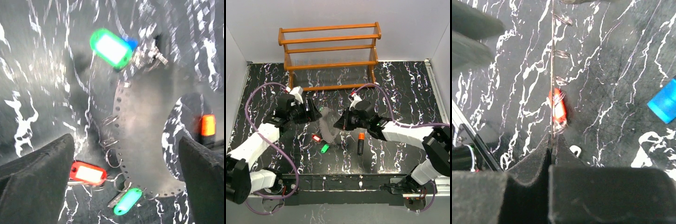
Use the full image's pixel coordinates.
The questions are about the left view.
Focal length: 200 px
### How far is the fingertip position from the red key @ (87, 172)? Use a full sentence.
The red key @ (87, 172) is located 0.119 meters from the end effector's fingertips.

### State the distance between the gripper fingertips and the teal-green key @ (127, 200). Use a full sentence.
Distance from the claw tips to the teal-green key @ (127, 200) is estimated at 0.157 meters.

